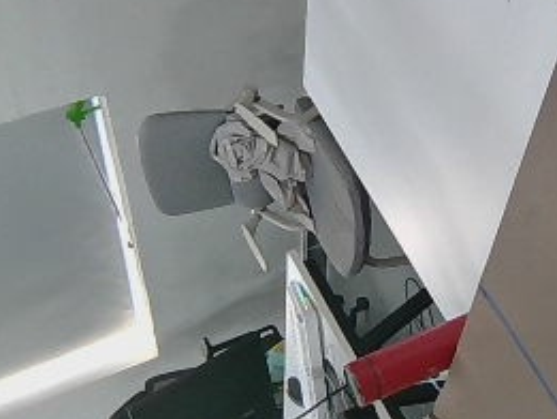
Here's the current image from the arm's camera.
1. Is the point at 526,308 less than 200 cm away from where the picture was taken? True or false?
true
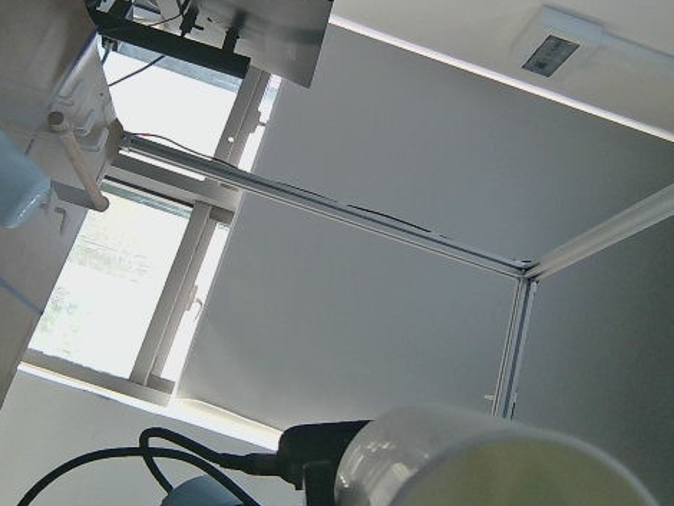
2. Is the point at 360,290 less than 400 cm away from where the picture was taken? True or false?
true
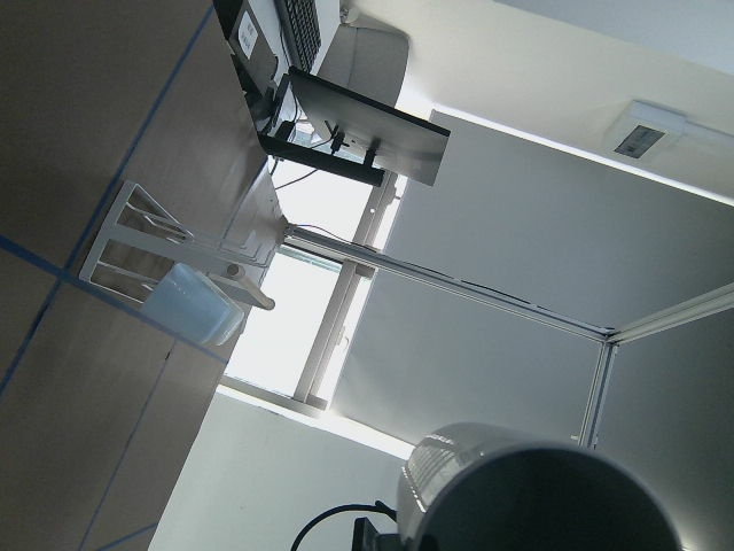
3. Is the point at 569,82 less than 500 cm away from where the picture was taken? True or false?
true
